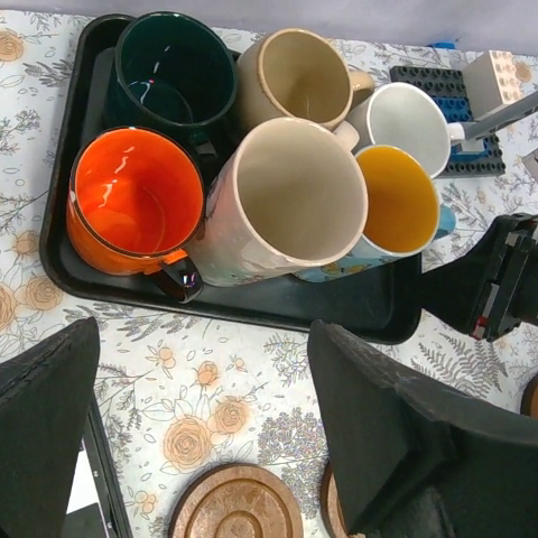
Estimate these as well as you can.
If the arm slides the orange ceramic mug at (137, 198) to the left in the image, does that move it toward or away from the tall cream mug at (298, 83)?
away from
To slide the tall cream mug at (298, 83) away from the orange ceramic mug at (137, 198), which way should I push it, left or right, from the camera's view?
right
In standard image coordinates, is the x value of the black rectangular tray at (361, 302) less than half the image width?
no
